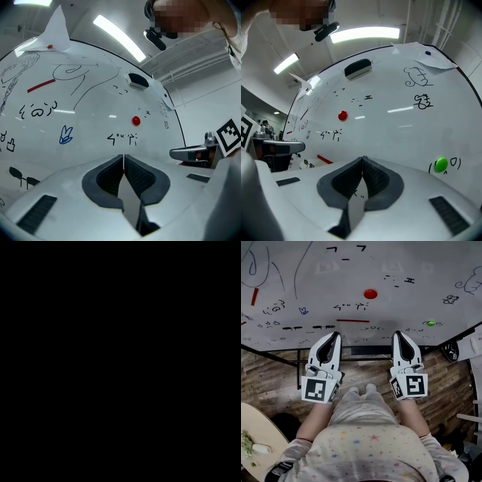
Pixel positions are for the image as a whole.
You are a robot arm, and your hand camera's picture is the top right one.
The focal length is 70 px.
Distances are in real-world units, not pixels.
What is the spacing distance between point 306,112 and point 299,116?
0.084 meters

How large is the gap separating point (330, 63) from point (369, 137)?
9.028 feet

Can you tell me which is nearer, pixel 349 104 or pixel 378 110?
pixel 378 110

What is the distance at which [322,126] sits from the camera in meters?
0.234

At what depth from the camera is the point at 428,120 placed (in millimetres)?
122

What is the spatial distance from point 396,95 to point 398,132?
97 millimetres

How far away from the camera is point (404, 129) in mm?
139

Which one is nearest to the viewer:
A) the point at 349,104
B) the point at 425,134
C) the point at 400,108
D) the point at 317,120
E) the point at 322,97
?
the point at 425,134

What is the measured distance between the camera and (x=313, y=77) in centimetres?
52.2

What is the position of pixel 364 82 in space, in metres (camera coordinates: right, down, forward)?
(0.009, -0.134, 0.235)

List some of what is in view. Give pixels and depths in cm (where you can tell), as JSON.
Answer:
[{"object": "red magnet", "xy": [342, 115], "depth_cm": 20.6}, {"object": "black eraser", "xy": [357, 69], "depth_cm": 24.0}, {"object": "green magnet", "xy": [441, 164]}]

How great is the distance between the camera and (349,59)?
370 mm

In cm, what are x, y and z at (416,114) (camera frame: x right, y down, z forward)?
(12.6, -1.4, 13.8)

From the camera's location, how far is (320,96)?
318 millimetres

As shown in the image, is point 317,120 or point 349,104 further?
point 317,120

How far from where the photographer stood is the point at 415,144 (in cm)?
12.0

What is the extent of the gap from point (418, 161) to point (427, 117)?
0.097m

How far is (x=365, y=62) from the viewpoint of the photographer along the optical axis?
228mm
